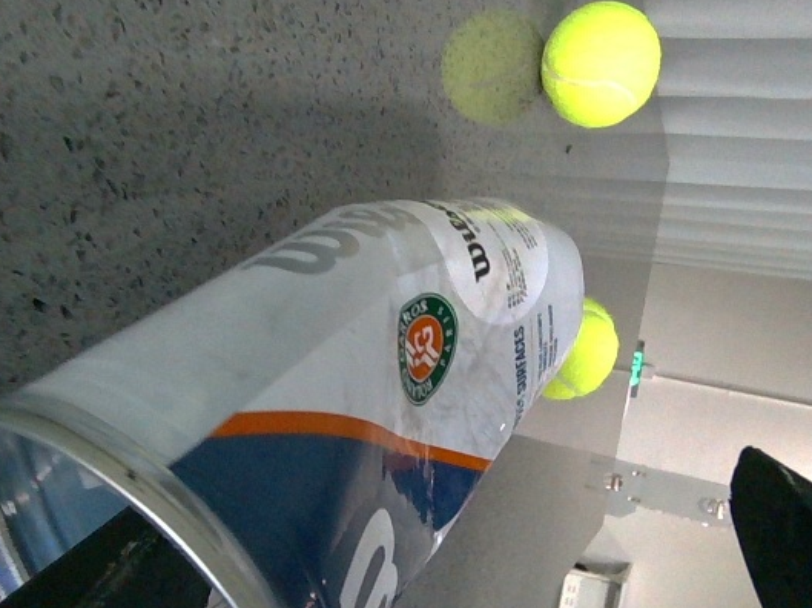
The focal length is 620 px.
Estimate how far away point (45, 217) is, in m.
0.11
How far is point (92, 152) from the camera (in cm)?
12.0
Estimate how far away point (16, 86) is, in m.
0.10
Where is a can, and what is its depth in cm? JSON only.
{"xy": [304, 418], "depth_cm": 9.8}
